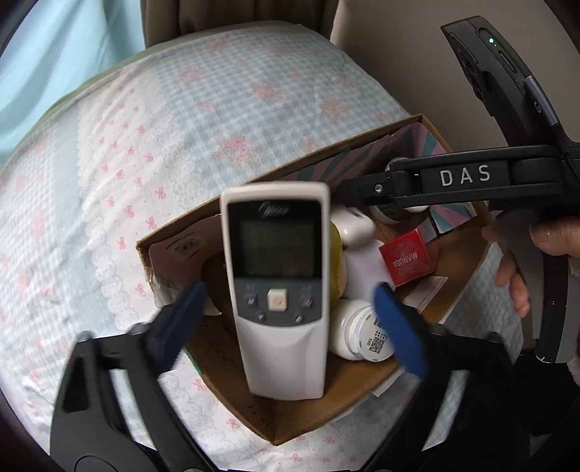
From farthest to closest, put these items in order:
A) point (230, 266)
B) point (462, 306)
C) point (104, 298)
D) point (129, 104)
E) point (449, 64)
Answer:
1. point (449, 64)
2. point (129, 104)
3. point (462, 306)
4. point (104, 298)
5. point (230, 266)

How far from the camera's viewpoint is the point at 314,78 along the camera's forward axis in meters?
0.344

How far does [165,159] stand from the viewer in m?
0.247

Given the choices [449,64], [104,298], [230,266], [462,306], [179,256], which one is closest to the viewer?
[230,266]

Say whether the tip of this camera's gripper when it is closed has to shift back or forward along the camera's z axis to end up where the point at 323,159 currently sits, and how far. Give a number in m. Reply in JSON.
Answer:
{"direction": "forward", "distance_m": 0.045}

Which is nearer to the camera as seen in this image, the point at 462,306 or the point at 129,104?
the point at 462,306

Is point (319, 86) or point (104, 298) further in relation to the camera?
point (319, 86)

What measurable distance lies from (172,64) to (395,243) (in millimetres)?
475

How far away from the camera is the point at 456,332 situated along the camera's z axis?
0.230 metres

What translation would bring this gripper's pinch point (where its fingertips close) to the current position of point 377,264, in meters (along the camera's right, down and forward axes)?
(0.083, 0.005, 0.068)

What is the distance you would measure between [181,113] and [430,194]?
13.01 inches

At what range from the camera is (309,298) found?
0.383ft

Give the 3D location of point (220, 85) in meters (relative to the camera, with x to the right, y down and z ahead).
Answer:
(-0.115, -0.222, 0.304)

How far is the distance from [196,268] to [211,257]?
23 mm

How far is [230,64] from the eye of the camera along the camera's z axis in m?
0.326

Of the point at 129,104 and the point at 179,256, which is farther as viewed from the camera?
the point at 129,104

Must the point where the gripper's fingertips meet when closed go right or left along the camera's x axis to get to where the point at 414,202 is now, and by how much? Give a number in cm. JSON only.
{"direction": "right", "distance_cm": 5.8}

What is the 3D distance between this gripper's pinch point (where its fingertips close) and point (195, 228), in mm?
75

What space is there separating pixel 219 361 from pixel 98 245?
0.211m

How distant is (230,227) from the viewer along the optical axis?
112 mm

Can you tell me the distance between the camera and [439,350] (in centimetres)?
6.0

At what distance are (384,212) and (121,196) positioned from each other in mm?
327

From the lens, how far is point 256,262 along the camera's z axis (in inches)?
4.53

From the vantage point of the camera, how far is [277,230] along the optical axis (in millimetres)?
111

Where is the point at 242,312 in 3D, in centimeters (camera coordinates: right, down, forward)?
(-2.8, 5.2, 12.0)

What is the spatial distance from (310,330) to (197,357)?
0.073 m

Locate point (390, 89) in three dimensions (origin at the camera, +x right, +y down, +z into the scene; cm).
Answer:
(29.8, -39.3, 53.4)
